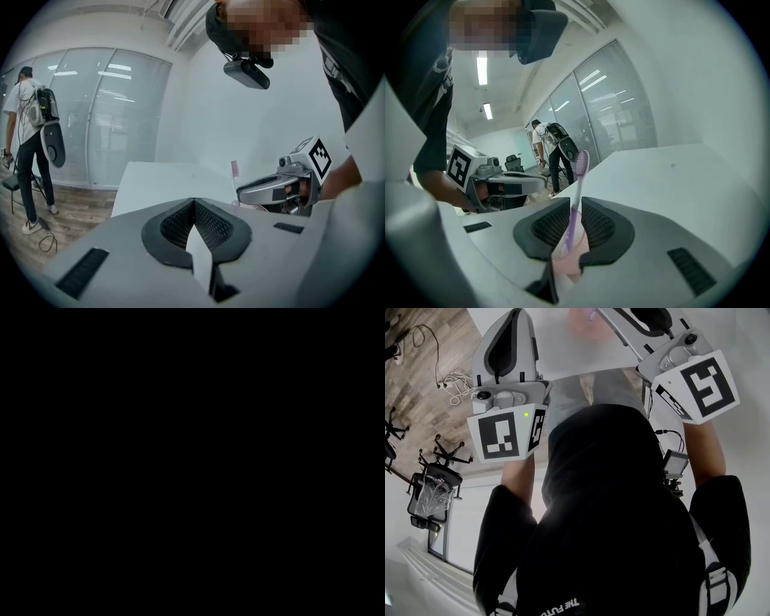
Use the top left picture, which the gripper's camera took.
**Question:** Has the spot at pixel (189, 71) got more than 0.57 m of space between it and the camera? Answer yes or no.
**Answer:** Yes.

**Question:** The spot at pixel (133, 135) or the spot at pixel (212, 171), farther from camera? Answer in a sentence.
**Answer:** My answer is the spot at pixel (133, 135).

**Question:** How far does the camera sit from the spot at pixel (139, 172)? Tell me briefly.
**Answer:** About 0.43 m.

